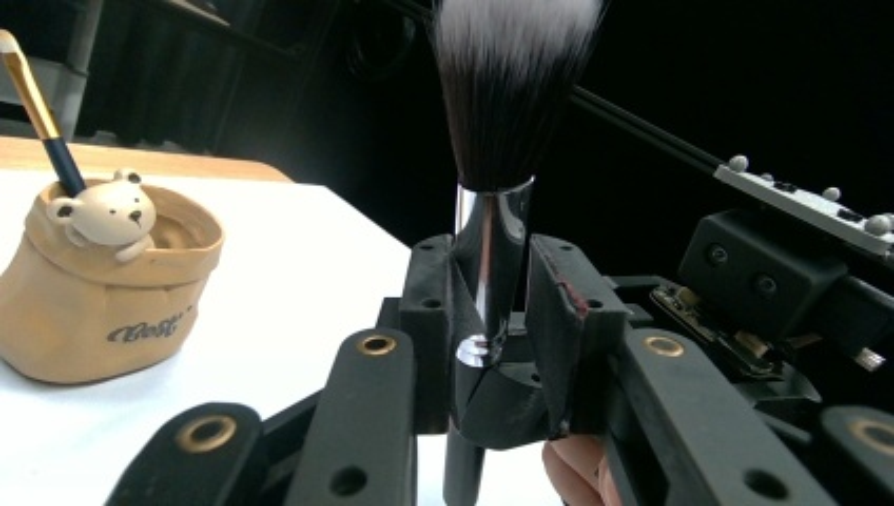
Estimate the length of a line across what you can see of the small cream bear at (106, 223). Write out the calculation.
Real size ≈ 3.2 cm
Opposite edges: (91, 189), (124, 262)
Size in the image = √((124 - 91)² + (262 - 189)²) = 80 px
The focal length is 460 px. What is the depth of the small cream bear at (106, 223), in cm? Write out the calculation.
Depth = focal length · real size / size in the image = 460 · 3.2 / 80 = 18.4 cm
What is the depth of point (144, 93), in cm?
150.4
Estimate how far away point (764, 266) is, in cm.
14.8
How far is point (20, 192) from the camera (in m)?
0.31
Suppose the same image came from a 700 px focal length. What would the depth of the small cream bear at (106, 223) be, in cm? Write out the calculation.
Depth = focal length · real size / size in the image = 700 · 3.2 / 80 = 28.0 cm
